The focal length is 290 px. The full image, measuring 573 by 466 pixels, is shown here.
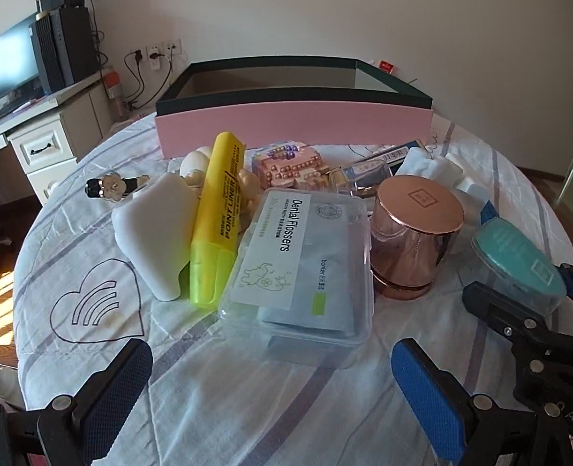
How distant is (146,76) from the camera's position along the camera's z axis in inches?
44.83

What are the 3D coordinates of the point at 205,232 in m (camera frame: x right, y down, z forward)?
(-0.039, -0.001, 0.137)

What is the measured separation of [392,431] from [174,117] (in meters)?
0.28

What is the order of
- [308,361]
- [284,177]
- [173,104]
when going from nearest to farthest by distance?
[308,361], [284,177], [173,104]

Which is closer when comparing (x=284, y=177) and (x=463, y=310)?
(x=463, y=310)

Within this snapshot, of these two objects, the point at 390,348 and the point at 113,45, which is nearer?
the point at 390,348

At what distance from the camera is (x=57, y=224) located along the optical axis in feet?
0.62

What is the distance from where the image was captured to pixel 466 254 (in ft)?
0.55

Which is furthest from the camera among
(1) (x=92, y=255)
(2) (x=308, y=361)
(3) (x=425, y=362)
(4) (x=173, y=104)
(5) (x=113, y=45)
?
(5) (x=113, y=45)

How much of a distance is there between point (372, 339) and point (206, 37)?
1.43 m

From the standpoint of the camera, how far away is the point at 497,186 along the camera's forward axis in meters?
0.24

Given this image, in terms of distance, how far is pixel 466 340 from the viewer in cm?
12.2

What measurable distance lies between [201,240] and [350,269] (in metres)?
0.07

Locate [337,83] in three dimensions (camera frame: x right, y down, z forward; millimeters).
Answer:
(91, -262, 452)

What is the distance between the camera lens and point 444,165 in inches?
6.84

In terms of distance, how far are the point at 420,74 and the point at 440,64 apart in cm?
16.7

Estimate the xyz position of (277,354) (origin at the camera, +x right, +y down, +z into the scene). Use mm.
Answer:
(-3, 51, 114)

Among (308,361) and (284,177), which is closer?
(308,361)

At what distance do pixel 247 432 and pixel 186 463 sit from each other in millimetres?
28

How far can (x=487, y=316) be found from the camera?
118 mm

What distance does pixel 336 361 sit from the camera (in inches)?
4.34

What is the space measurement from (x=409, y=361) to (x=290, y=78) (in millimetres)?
465

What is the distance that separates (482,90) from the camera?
141.2 cm
